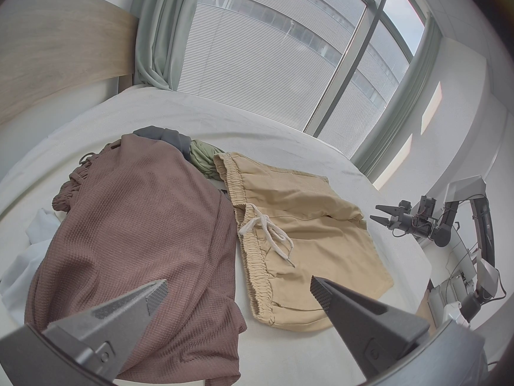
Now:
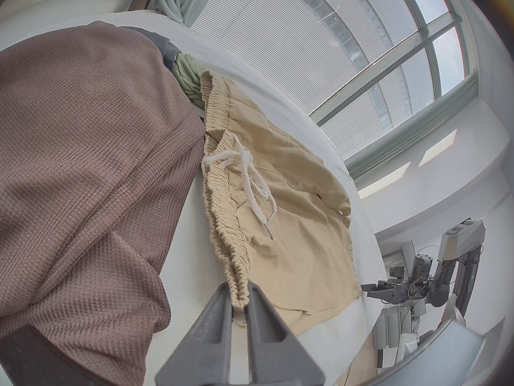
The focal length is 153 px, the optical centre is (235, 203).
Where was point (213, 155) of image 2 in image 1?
[243, 225]
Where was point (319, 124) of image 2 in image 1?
[317, 131]
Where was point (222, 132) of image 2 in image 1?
[244, 205]
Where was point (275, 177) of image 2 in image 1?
[288, 219]
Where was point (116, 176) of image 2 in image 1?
[201, 259]
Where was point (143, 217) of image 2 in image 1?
[218, 275]
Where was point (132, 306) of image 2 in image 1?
[227, 322]
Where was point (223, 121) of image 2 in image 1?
[242, 194]
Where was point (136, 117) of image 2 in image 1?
[195, 219]
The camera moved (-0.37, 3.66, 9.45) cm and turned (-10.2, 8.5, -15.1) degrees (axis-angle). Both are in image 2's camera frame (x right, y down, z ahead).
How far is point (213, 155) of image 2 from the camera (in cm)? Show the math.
Same point in image 1: (243, 225)
Lens distortion: small
With the camera's turn undone = (243, 225) rotated by (10.2, -8.5, 15.1) degrees = (218, 196)
Parallax in y = 196 - 155 = 41 px
Pixels from centre = 196 - 203 = -7 px
Depth = (focal length * move down - pixels from centre * move ahead) / parallax = (153 * 3.66 - (-7) * 9.45) / 41 = (559.98 - (-66.15)) / 41 = 626.13 / 41 = 15.3 cm
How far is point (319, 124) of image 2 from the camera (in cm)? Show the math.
Same point in image 1: (317, 131)
Lens distortion: too large to triangulate
Depth ≈ 124.5 cm
